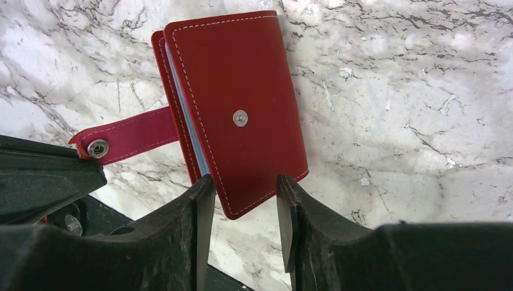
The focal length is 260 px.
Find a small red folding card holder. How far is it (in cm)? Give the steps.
Position in the image: (219, 53)
Opposite edges: (210, 17), (245, 213)
Apparent size = √((245 − 210)² + (213 − 17)²) = 199 px
Physical size ≈ 10.5 cm
Distance from the camera = focal length × physical size ÷ apparent size = 260 × 10.5 ÷ 199 = 13.7 cm
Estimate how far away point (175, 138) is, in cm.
15.2
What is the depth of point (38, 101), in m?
0.29
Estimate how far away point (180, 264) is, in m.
0.08
